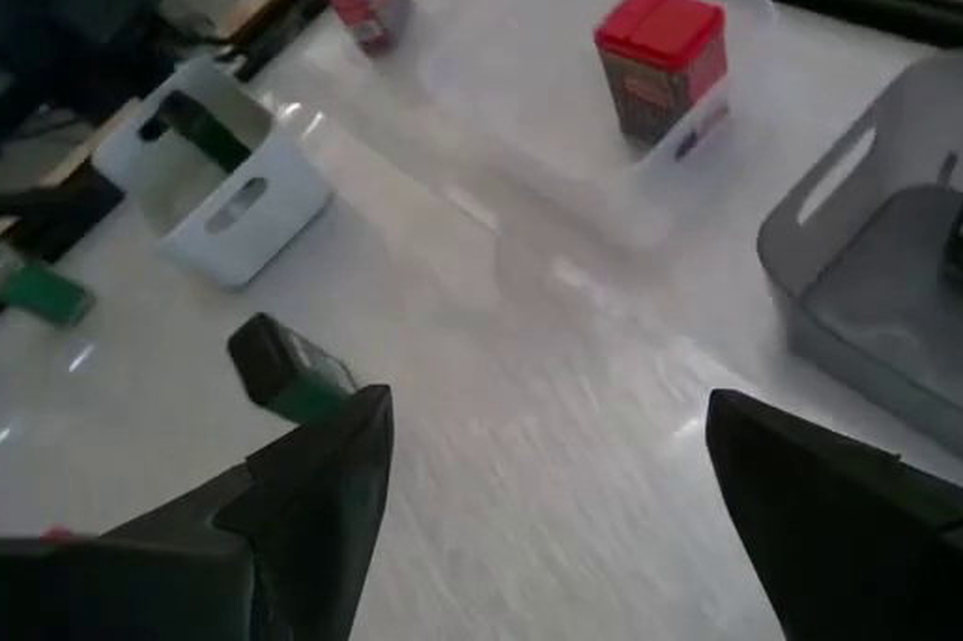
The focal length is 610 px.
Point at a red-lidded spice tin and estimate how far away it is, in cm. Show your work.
Position in the image: (661, 34)
Edge pixels: (614, 98), (707, 4)
Span in the image = √((707 - 614)² + (98 - 4)²) = 132 px
True span ≈ 7.5 cm
Depth = focal length · true span / span in the image = 610 · 7.5 / 132 = 34.7 cm
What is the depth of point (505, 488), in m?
0.337
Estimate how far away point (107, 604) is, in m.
0.040
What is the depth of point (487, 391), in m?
0.370
